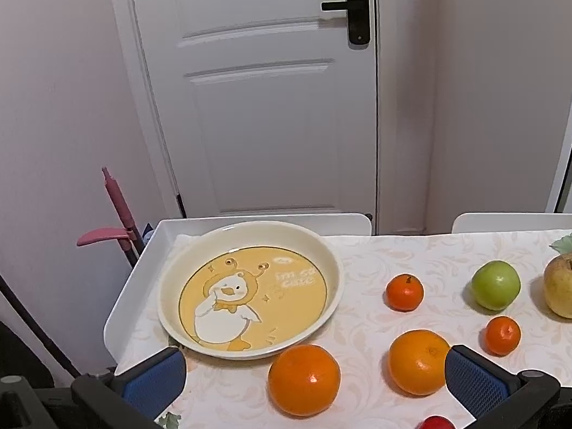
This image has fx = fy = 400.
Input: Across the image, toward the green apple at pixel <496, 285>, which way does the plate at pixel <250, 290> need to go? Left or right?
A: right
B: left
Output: A
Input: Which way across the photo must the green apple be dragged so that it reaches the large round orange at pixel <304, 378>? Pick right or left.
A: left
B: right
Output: A
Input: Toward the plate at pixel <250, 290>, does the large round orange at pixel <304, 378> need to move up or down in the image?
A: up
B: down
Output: A
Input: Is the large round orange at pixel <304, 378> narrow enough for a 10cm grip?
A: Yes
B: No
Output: A
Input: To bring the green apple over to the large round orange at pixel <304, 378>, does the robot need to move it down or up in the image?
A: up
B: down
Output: B
